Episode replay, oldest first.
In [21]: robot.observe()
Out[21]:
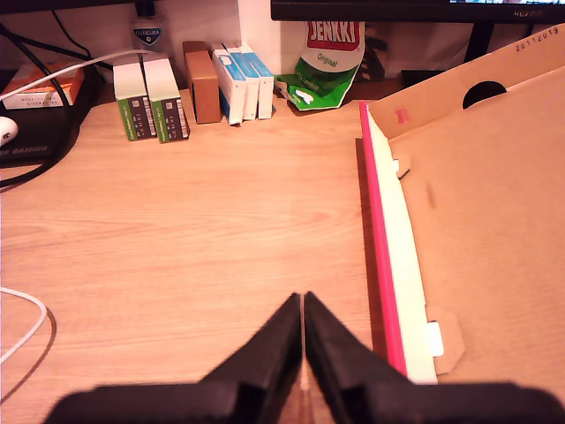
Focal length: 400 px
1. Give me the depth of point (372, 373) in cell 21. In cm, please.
8.1
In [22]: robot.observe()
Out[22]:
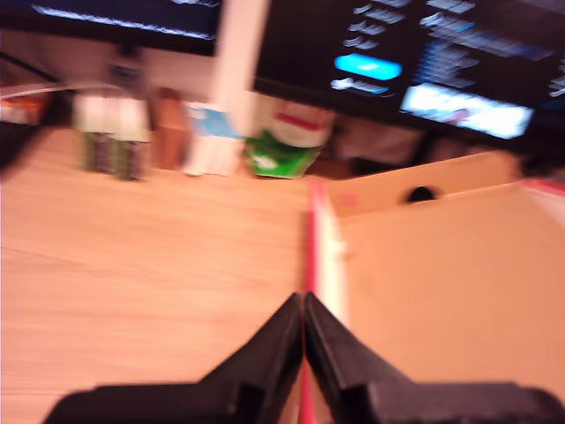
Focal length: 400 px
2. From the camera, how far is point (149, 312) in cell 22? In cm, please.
30.1
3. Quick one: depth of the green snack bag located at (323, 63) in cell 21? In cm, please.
54.8
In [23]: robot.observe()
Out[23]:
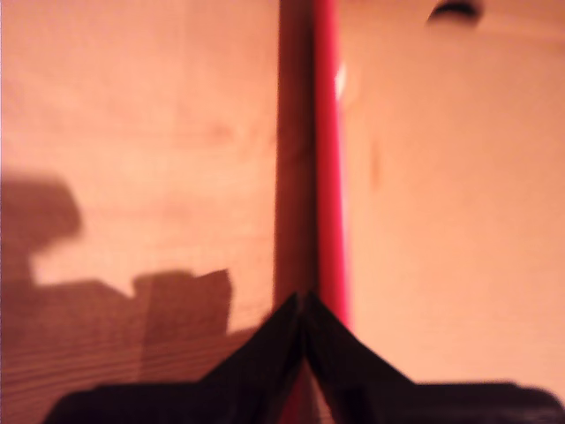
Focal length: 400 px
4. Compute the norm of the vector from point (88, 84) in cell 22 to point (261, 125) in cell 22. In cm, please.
24.1
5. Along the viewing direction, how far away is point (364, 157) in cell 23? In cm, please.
27.1
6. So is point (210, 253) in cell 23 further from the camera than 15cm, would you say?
yep
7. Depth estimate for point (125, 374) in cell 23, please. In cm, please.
16.0
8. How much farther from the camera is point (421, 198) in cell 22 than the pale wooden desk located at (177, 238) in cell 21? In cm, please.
11.2
